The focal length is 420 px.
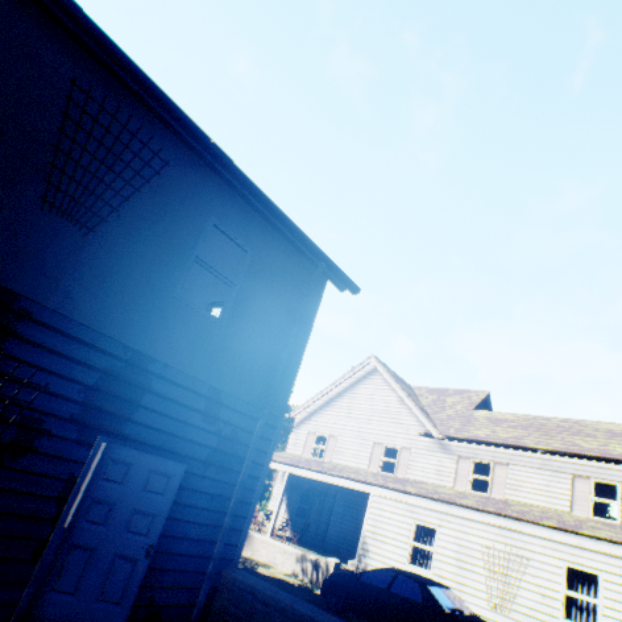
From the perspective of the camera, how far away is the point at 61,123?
5717mm

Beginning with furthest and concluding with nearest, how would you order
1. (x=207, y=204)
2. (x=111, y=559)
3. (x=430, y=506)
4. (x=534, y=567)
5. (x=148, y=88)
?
(x=430, y=506)
(x=534, y=567)
(x=207, y=204)
(x=148, y=88)
(x=111, y=559)

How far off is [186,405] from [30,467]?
2.12 m

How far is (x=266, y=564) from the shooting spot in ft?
52.5

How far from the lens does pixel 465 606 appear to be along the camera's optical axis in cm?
1029

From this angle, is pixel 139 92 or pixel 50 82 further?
pixel 139 92

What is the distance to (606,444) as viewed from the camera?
17186 millimetres

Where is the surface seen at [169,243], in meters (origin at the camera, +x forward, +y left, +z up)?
(6.72, 2.16, 1.02)

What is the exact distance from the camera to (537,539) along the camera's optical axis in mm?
12558

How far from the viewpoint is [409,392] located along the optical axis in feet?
83.2

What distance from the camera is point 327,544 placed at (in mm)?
22158

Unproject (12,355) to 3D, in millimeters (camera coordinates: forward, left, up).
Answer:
(5128, 3458, -533)

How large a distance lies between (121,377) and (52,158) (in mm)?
2922

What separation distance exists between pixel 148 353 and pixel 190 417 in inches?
48.8

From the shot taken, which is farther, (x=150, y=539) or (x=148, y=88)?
(x=148, y=88)

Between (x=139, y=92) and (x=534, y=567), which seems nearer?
(x=139, y=92)

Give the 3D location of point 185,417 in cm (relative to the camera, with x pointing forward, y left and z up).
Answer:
(671, 197, -169)

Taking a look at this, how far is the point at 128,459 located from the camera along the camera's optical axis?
19.2ft

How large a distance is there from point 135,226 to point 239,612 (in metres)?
6.13

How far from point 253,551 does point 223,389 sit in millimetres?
13000

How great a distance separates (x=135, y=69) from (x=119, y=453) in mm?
5216

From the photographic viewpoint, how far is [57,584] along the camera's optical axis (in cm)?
519

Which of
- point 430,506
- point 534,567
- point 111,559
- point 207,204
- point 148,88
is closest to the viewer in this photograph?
point 111,559
